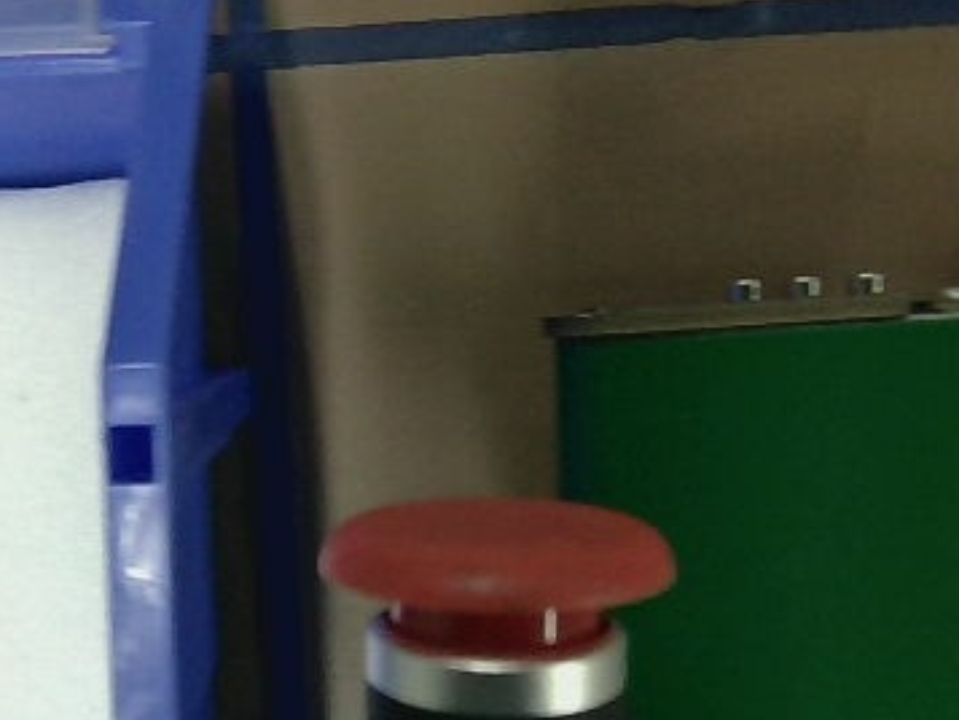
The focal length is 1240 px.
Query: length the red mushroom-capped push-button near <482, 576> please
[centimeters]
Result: 4.6 centimeters
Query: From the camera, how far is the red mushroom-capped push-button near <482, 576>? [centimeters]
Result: 15.8 centimeters
